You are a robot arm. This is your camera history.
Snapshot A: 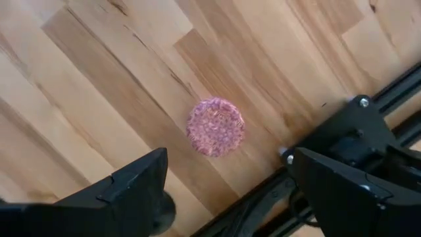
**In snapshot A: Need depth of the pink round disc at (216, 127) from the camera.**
0.229 meters

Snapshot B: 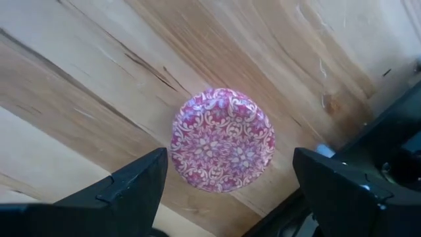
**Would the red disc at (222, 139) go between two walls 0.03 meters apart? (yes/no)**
no

